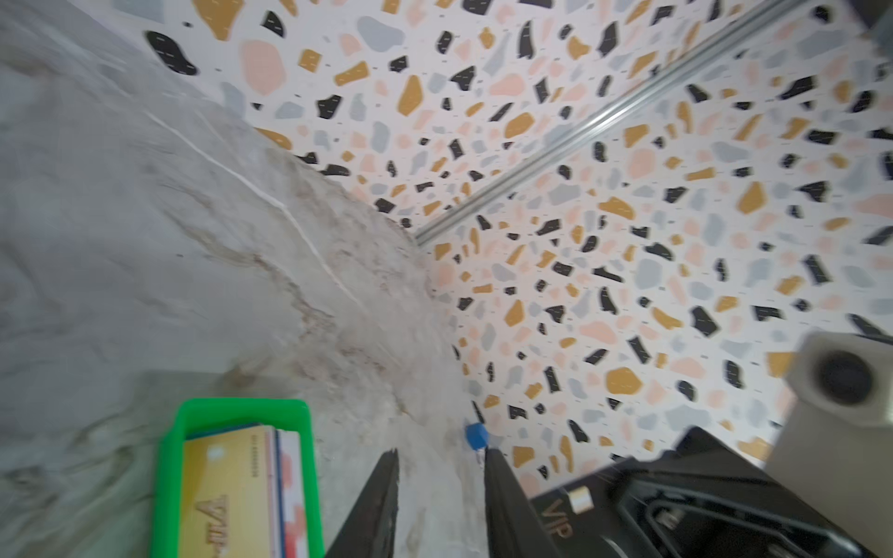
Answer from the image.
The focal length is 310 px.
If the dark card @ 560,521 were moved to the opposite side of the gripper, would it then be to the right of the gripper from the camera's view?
No
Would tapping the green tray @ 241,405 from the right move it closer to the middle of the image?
No
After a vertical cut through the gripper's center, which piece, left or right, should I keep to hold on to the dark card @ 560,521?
Right
